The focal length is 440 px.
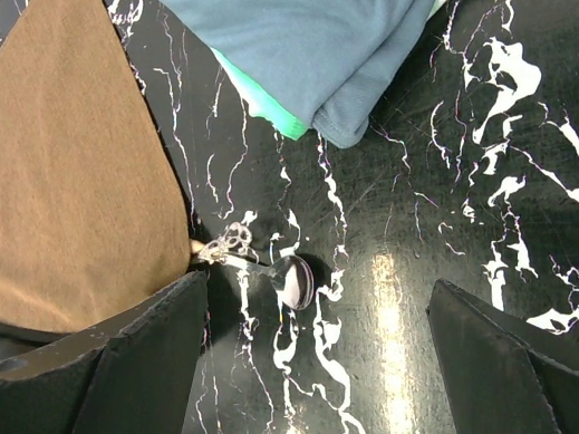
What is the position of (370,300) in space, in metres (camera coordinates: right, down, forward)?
(0.054, 0.056, 0.286)

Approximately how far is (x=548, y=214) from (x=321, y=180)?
0.144 m

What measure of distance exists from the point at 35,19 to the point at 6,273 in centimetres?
31.3

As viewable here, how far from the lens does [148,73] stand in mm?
412

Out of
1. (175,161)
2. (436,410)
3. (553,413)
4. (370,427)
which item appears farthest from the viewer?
(175,161)

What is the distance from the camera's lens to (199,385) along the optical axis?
1.255 ft

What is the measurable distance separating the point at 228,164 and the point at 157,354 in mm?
262

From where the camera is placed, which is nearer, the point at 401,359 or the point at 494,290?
the point at 494,290

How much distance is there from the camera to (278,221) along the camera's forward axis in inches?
12.97

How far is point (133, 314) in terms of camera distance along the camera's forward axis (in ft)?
0.360

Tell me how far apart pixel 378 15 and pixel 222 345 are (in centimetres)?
27.3

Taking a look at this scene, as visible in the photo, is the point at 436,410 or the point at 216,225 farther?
the point at 216,225

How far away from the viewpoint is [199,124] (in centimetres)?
37.6

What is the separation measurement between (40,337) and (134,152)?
204mm

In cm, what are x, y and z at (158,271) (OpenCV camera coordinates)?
(-11.9, 5.0, 40.6)

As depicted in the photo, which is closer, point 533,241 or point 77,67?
point 533,241

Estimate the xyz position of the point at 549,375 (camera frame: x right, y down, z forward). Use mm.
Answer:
(43, 26, 68)

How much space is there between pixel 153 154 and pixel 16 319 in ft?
1.078

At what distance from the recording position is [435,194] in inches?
10.25

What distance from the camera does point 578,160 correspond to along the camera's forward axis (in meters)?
0.217

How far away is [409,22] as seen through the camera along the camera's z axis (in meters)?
0.244

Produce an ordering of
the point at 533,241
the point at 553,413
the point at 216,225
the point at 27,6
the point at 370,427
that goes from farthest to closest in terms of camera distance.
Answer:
the point at 27,6 > the point at 216,225 > the point at 370,427 > the point at 533,241 > the point at 553,413

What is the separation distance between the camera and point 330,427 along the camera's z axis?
0.306 meters
